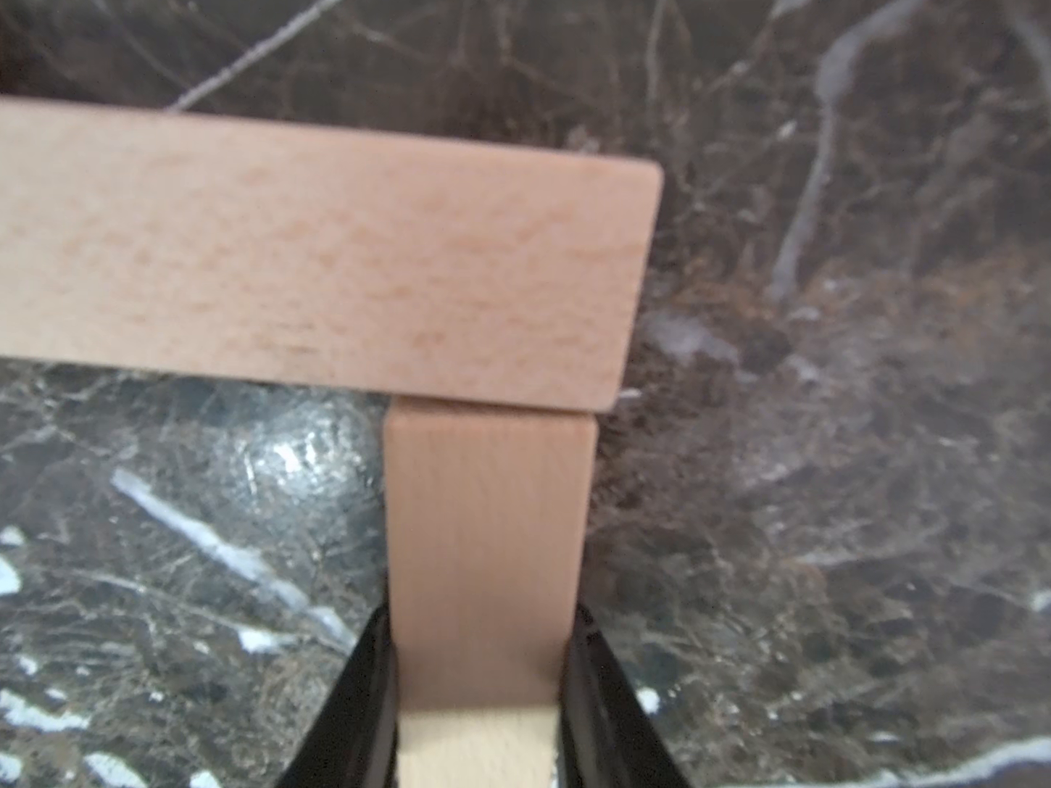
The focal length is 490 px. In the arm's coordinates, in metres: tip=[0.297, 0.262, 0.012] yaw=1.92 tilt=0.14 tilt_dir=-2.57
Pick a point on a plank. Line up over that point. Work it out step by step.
Plank: at (107, 235)
Going straight down, the gripper lands at: (480, 634)
Offset right in the picture ≈ -0.045 m
Offset up in the picture ≈ 0.073 m
Picture right, in the arm's axes = (cos(yaw), sin(yaw)) = (cos(1.92), sin(1.92)) = (-0.342, 0.940)
Picture up, in the arm's axes = (-sin(yaw), cos(yaw)) = (-0.940, -0.342)
Move = offset right × picture right + offset up × picture up = -0.045 × (-0.342, 0.940) + 0.073 × (-0.940, -0.342) = (-0.053, -0.067) m
Target = tip + move = (0.297, 0.262) + (-0.053, -0.067) = (0.244, 0.195) m
Distance to move = √((-0.053)² + (-0.067)²) = 0.085 m
Lined up before the move (within 0.02 m)? 0.085 ≥ 0.02, so no
